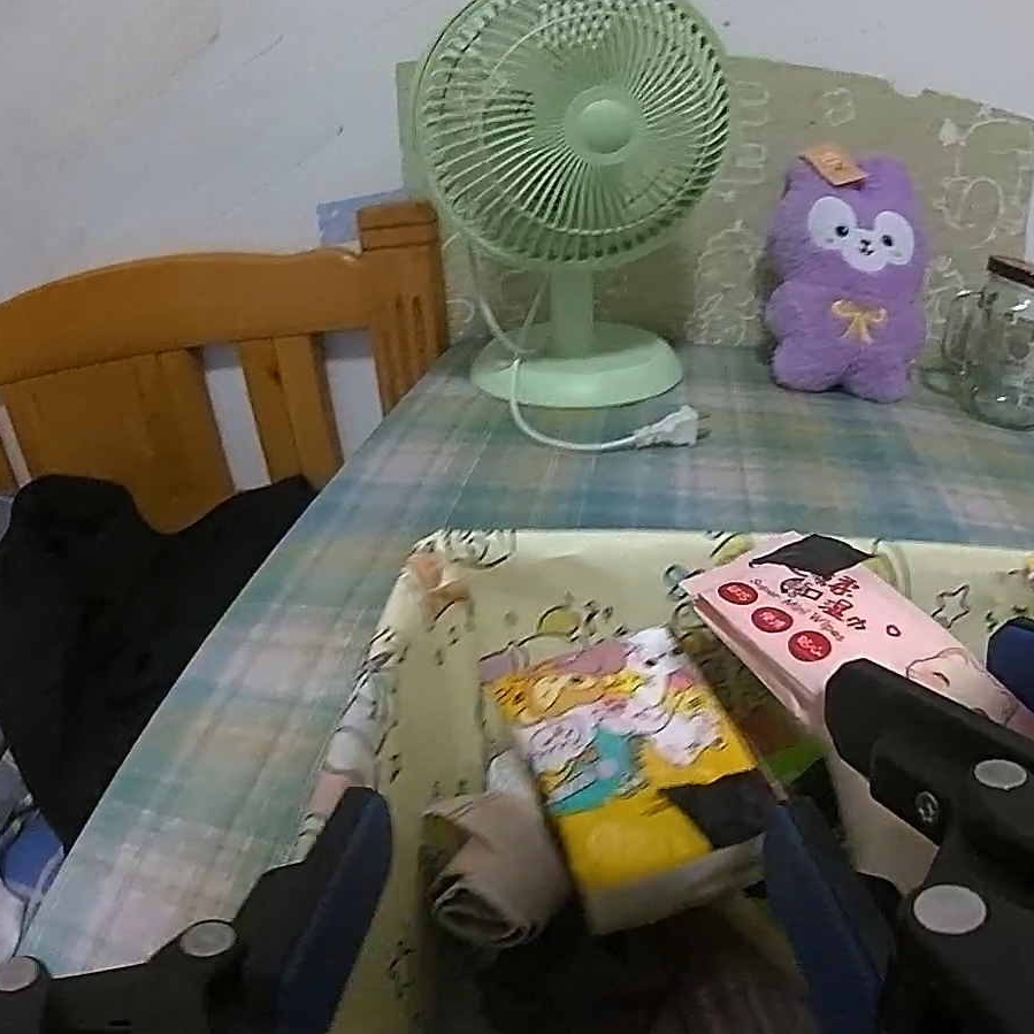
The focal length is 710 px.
Would a robot that picked up the green desk fan near (574,97) and carried it to the colourful cartoon tissue pack near (651,787) need to move it farther from the camera or closer to the camera?
closer
which direction does the colourful cartoon tissue pack near (651,787) need to be dragged to reach the purple plush toy near (849,252), right or left?
right
Is the purple plush toy near (849,252) down or up from the pale yellow fabric basket near (472,595) as it appears in the image?
up
Going by the image alone, is the purple plush toy near (849,252) on the right or the left of the green desk fan near (574,97)?
right
The colourful cartoon tissue pack near (651,787) is the goal: which vertical direction on screen gets the pale yellow fabric basket near (472,595) there?
down
Against the purple plush toy near (849,252), is the colourful cartoon tissue pack near (651,787) farther from or nearer to the camera? Reply farther or closer.
closer
Looking at this image, is the pale yellow fabric basket near (472,595) placed to the right or the left of the colourful cartoon tissue pack near (651,787)?
left
In the image, does the colourful cartoon tissue pack near (651,787) appear up or down from the green desk fan near (574,97)?
down
